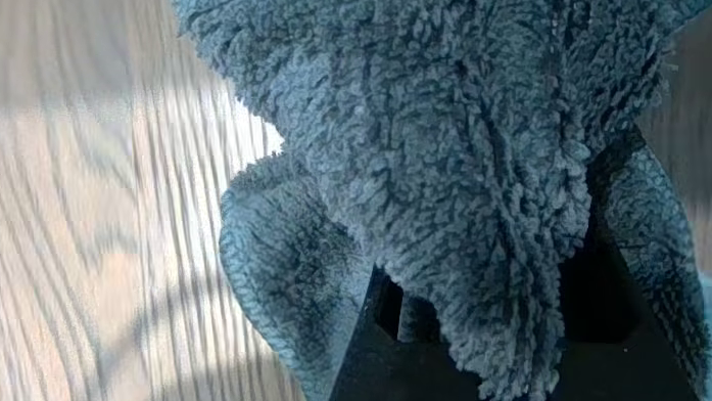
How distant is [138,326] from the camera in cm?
25.2

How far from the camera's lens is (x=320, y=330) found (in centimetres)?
12.5

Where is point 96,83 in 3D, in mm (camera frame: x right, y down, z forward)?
(-94, -43, 255)

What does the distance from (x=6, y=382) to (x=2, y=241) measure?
50mm

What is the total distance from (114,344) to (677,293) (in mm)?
203

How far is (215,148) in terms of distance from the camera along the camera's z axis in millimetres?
251

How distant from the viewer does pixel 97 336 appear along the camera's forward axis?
25.1 cm

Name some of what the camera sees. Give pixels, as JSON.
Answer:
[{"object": "cloth", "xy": [446, 73]}]

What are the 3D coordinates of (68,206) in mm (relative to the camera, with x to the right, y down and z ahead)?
(-101, 2, 251)

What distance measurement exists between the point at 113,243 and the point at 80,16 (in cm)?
8.5

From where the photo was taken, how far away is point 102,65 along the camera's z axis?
0.838 feet

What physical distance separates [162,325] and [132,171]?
5.7cm

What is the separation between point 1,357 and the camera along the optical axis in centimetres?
25.5

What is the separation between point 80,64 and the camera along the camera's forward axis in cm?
25.6

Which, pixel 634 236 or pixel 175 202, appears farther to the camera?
pixel 175 202

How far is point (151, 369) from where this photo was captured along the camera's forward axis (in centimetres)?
25.1
